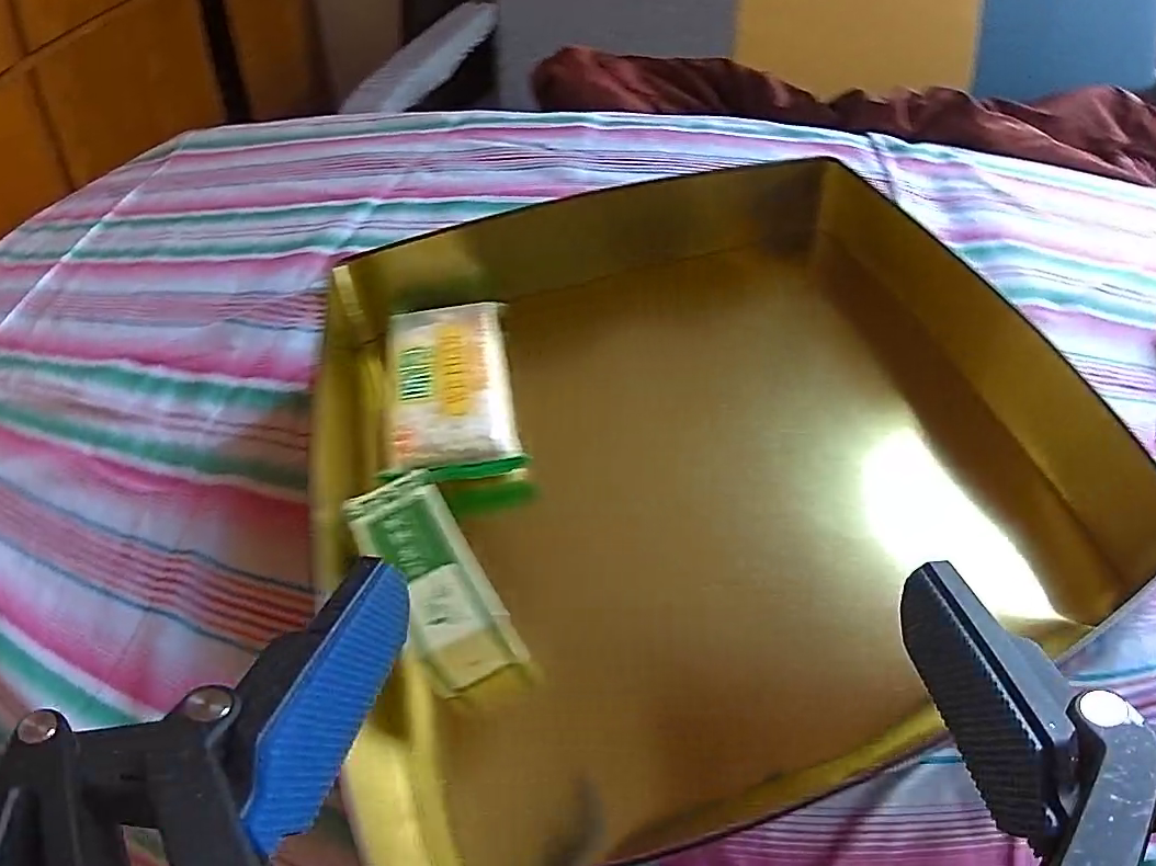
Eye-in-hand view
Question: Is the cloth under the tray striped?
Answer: Yes, it is striped.

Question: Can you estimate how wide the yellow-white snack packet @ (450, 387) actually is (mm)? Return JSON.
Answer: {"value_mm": 55}

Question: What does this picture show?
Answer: A gripper is held over a shiny gold tray with two small packages along its left side, resting on a striped cloth.

